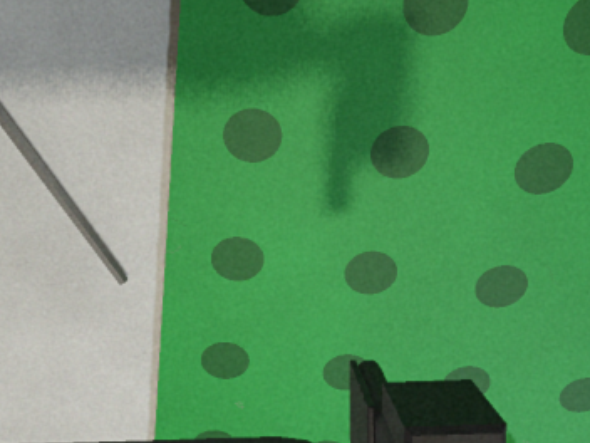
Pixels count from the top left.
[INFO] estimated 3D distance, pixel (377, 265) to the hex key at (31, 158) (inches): 4
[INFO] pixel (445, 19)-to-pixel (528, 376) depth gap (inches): 2
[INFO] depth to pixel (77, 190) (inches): 7
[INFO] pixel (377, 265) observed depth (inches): 8
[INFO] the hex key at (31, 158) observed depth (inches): 7
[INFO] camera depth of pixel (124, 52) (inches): 7
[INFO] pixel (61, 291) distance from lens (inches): 8
